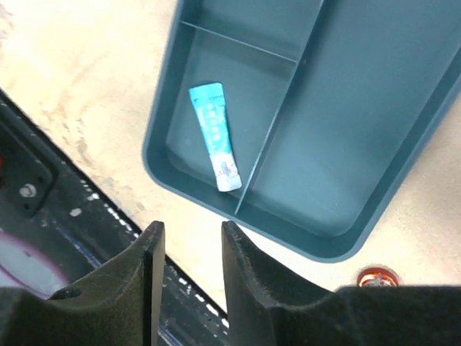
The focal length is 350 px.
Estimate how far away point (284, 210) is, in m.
0.246
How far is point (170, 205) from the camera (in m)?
0.286
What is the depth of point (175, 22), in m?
0.204
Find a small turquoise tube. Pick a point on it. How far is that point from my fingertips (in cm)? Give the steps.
Where the fingertips would meet: pixel (192, 227), depth ≈ 15.0 cm
Small turquoise tube: pixel (207, 96), depth ≈ 23.6 cm
Forward = object depth - fingertip depth = 23.6 - 15.0 = 8.6 cm
Right of the fingertips ≈ 0.9 cm
Down from the fingertips ≈ -8.0 cm
Straight-line distance = √(forward² + right² + down²) = √(8.6² + 0.9² + (-8.0)²) = 11.8 cm
